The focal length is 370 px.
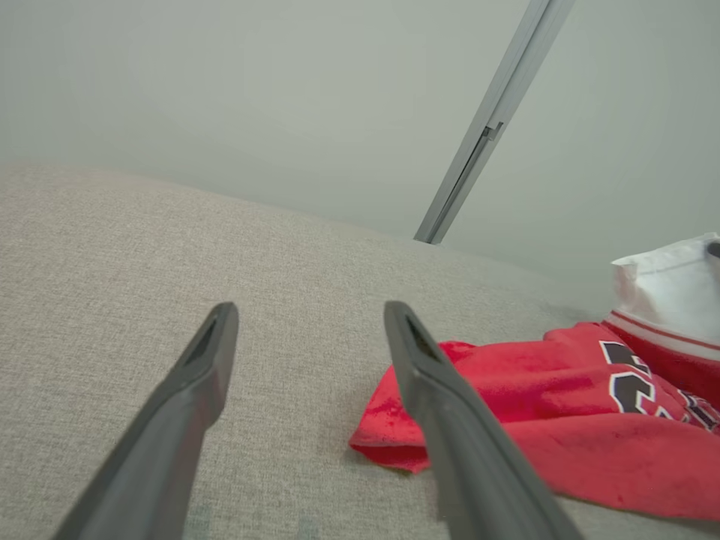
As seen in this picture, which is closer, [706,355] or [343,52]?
[706,355]

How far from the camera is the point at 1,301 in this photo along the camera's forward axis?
192 mm

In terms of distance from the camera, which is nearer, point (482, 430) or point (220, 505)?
point (482, 430)

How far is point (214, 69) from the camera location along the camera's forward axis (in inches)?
22.34

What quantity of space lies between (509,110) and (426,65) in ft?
0.583

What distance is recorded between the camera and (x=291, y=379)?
0.218 m

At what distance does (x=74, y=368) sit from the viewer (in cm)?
17.7

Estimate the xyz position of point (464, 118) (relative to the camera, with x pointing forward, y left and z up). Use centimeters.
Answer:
(67.6, -18.4, 26.8)

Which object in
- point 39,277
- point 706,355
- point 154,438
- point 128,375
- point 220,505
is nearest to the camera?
point 154,438

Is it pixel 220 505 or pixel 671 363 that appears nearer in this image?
pixel 220 505

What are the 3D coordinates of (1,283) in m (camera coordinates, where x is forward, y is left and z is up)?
(0.203, 0.220, -0.009)

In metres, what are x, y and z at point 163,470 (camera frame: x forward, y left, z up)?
(0.058, 0.032, -0.033)

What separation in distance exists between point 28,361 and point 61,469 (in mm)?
64

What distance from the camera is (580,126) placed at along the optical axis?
71.5cm

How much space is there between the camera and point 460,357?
0.265 meters

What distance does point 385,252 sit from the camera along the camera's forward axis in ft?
1.348

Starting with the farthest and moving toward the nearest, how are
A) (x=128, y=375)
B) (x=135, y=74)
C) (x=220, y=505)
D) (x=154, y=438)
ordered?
(x=135, y=74), (x=128, y=375), (x=220, y=505), (x=154, y=438)

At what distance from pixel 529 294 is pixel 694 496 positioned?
23.2 centimetres

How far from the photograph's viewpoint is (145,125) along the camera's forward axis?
1.960 ft

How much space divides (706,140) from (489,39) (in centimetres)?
50.0

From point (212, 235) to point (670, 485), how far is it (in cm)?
36.4

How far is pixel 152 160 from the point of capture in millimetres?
632

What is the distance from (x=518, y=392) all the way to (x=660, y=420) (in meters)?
0.099
